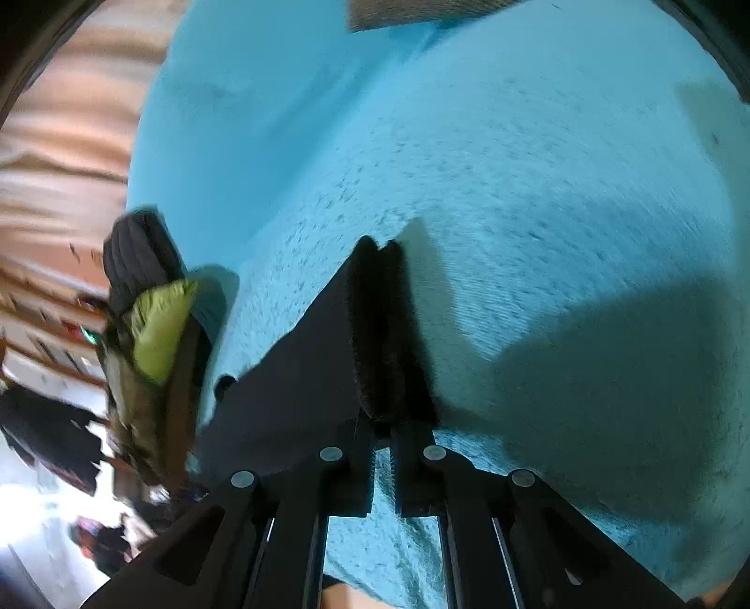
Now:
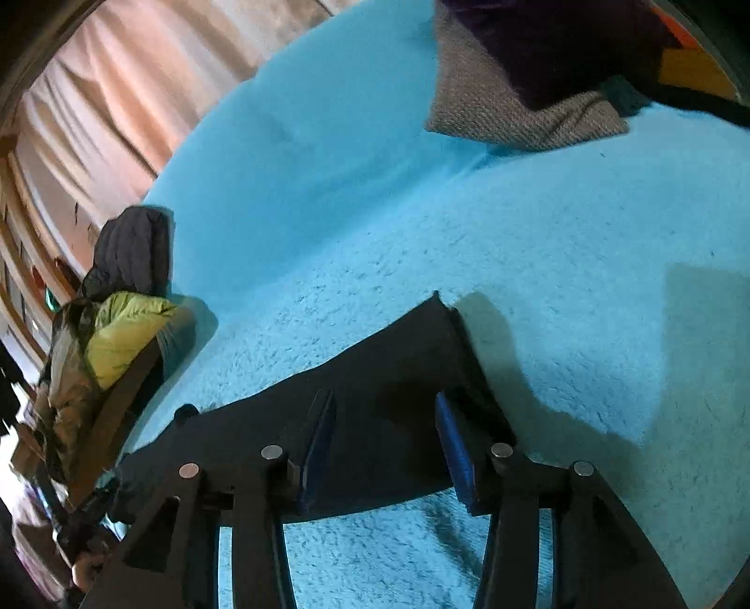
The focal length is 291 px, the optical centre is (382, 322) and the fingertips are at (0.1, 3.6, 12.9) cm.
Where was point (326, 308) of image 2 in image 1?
[306, 247]
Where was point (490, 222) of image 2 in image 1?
[433, 115]
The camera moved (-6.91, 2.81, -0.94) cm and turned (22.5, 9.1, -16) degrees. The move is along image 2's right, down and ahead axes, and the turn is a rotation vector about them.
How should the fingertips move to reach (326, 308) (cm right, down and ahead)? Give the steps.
Match in image 1: (306, 247)
Lens distortion: small
With the camera's turn undone = (306, 247) rotated by (-22.5, -9.1, 16) degrees = (266, 336)
Shift in x = 266 − 326 = -60 px
Pixels from centre = 266 − 382 = -116 px
Depth = (focal length × move right − pixels from centre × move ahead) ÷ shift = (291 × (-6.91) − (-116) × (-0.94)) ÷ (-60) = (-2010.81 − 109.04) ÷ (-60) = -2119.85 ÷ (-60) = 35.3 cm
Right of the camera ≈ -7.0 cm
Down from the camera ≈ -1.7 cm
From the fingertips = (right, down, depth) − fingertips = (-7.0, -1.7, 35.3) − (0.1, 3.6, 12.9) = (-7.1, -5.3, 22.4) cm
Between the fingers? no
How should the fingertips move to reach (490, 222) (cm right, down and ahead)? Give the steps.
Match in image 1: (433, 115)
Lens distortion: too large to triangulate
Depth ≈ 28.5 cm
Right of the camera ≈ 11.6 cm
Down from the camera ≈ -10.8 cm
From the fingertips = (right, down, depth) − fingertips = (11.6, -10.8, 28.5) − (0.1, 3.6, 12.9) = (11.5, -14.4, 15.6) cm
Between the fingers? no
